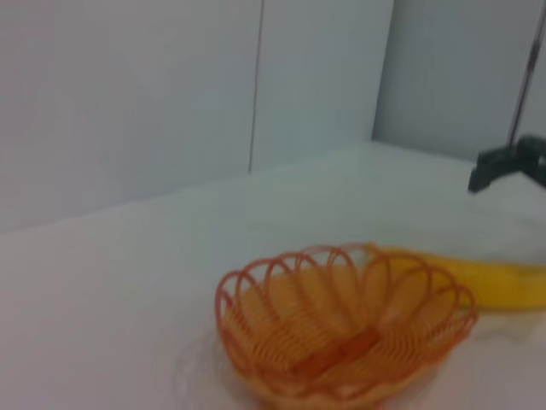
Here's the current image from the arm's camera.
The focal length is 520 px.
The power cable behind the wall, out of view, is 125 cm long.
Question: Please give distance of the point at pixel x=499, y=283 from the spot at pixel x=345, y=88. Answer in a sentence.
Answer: It's about 21.1 in.

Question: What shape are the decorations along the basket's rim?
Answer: Rounded loops

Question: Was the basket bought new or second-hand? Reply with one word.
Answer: Unknown

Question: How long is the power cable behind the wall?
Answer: 125 cm

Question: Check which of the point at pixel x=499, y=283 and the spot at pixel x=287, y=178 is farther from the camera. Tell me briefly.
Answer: The spot at pixel x=287, y=178, by depth.

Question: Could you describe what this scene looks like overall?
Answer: An orange woven basket with a looped rim sits on a white surface, with a long yellow object lying behind it. Plain pale panels rise in the background, and a dark object pokes in from the right edge. The picture is rather blurry.

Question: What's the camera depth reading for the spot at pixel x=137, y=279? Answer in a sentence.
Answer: I'd say 16.1 in.

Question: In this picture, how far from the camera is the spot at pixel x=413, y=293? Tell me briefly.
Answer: About 14.4 in.

